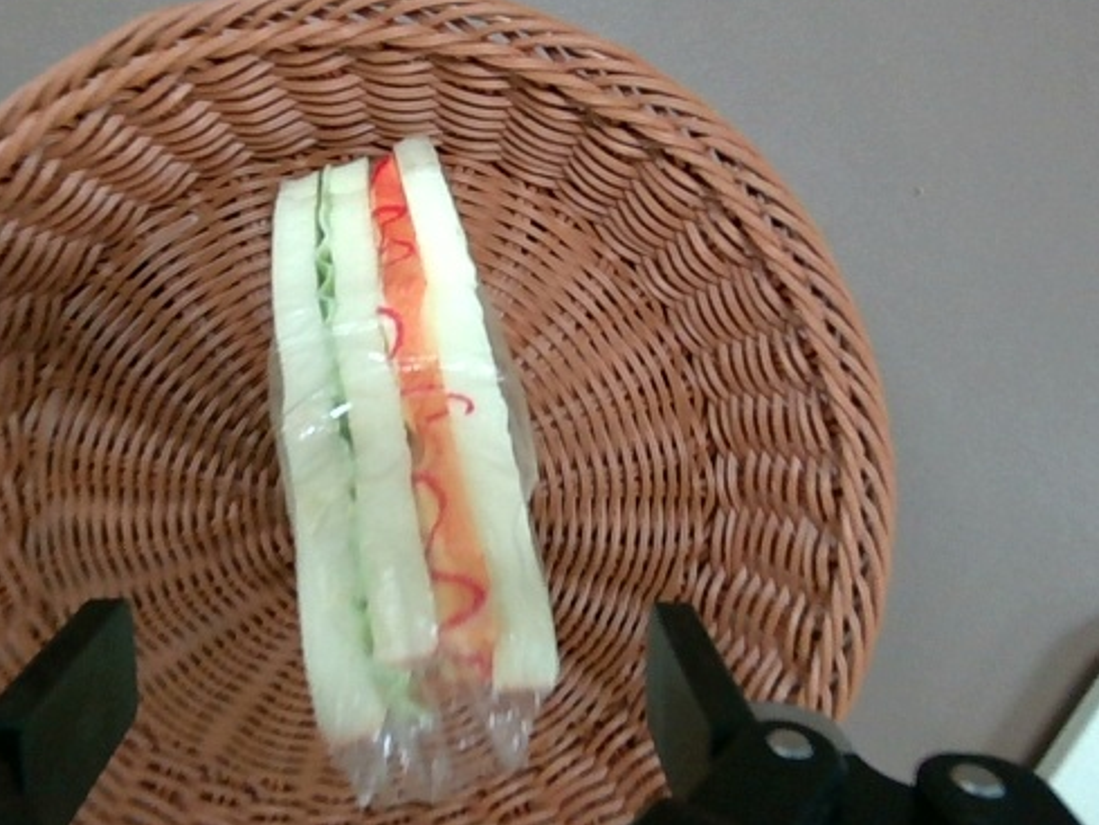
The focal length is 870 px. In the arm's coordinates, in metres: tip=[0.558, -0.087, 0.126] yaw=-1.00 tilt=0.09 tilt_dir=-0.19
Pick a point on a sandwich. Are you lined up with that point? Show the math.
Sandwich: pixel (401, 473)
Spot straight below the gripper: (397, 616)
Error right in the image: about 0.001 m
Error up in the image: about 0.023 m
Image right, in the arm's axes = (cos(yaw), sin(yaw)) = (cos(-1.00), sin(-1.00)) = (0.540, -0.841)
Image up, in the arm's axes = (-sin(yaw), cos(yaw)) = (0.841, 0.540)
Move = error right * image right + error up * image up = 0.001 * (0.540, -0.841) + 0.023 * (0.841, 0.540) = (0.020, 0.012) m
Target = tip + move = (0.558, -0.087) + (0.020, 0.012) = (0.578, -0.075) m
Length of the move = sqrt(0.020^2 + 0.012^2) = 0.023 m
Lined up (within 0.02 m)? 0.023 >= 0.02, so no
